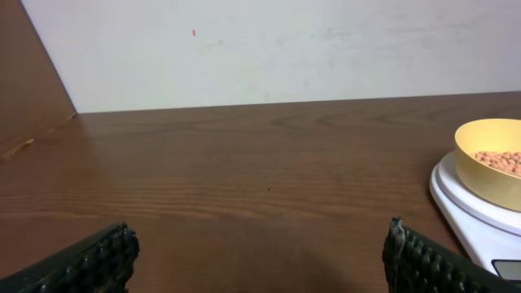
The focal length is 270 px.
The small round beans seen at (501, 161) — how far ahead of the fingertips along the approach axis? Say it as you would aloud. One hundred eighty-one millimetres.
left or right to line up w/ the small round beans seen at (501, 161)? Right.
